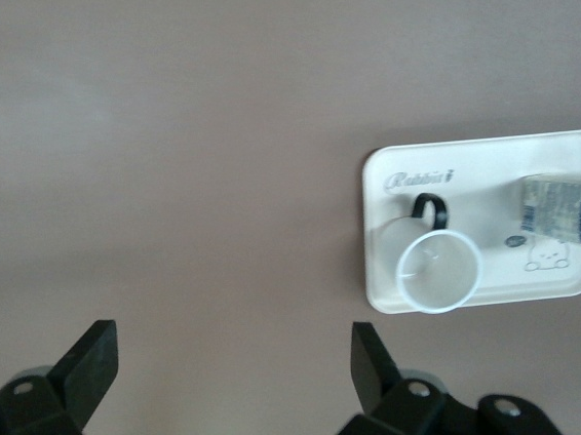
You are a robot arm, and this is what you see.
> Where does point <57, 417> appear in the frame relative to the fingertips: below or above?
below
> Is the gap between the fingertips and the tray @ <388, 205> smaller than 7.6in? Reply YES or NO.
NO
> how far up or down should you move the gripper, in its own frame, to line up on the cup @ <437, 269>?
6.6cm down
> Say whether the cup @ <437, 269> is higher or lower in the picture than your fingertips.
higher
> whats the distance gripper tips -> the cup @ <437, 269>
42.4cm
